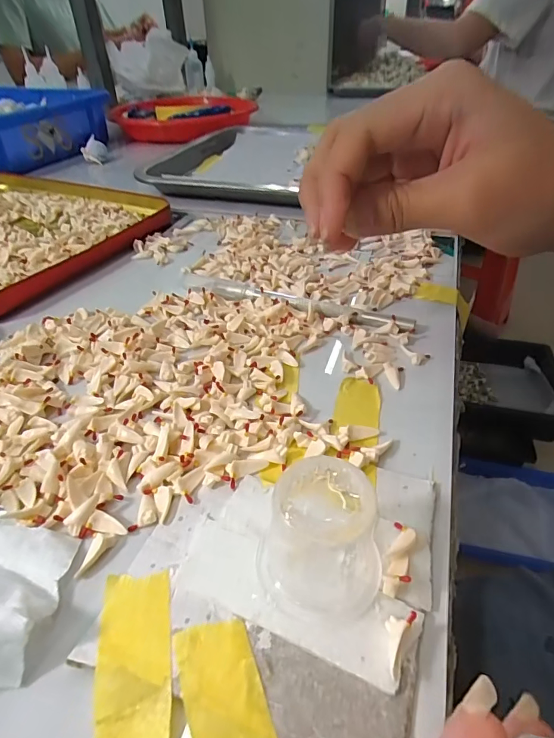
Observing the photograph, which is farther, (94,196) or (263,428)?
(94,196)

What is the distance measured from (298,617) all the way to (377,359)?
0.13m

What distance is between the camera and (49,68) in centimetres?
78.7

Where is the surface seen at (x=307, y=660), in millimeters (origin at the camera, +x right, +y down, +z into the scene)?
(8, 79, 121)

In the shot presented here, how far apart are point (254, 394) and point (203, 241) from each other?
192 mm

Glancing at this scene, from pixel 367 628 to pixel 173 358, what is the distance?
0.15 metres

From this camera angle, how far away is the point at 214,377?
214 millimetres

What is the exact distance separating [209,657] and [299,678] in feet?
0.08

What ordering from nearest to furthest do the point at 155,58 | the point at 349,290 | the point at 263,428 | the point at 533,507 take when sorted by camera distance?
the point at 263,428, the point at 349,290, the point at 155,58, the point at 533,507

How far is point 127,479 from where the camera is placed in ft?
0.56

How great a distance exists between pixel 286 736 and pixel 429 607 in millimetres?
53

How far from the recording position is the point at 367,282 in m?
0.29

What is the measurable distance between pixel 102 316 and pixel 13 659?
7.06 inches

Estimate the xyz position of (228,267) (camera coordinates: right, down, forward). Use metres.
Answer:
(-0.034, -0.070, 0.306)

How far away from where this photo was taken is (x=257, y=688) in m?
0.12

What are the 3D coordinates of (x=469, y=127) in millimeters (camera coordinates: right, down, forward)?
(73, -91, 167)

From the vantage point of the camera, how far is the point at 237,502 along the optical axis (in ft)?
0.52

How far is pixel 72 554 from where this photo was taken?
146 millimetres

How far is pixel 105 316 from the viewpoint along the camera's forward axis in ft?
0.85

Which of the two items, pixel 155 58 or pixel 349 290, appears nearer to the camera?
pixel 349 290

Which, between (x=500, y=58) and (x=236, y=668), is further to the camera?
(x=500, y=58)

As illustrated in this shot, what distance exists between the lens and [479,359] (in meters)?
1.25

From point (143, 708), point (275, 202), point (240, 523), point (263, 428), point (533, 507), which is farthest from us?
point (533, 507)
